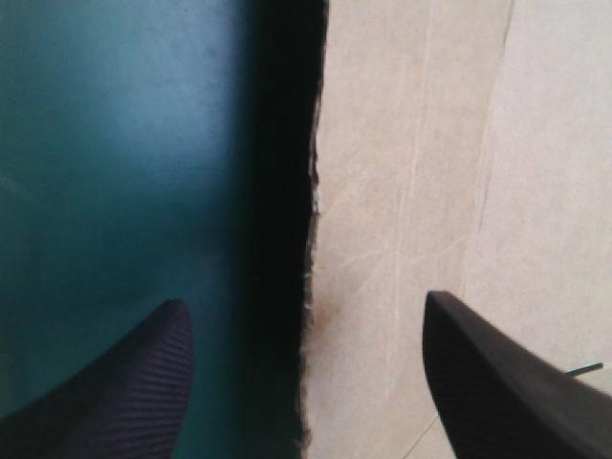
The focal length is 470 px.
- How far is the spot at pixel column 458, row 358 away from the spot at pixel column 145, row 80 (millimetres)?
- That's roughly 102 mm.
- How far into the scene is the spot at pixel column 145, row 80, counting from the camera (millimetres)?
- Estimated at 127 mm.
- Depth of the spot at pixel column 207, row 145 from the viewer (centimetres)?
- Around 14 cm.
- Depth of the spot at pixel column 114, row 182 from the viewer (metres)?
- I'd say 0.13 m.
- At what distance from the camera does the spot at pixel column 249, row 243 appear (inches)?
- Depth: 6 in.
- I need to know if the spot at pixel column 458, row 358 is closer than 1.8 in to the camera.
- no
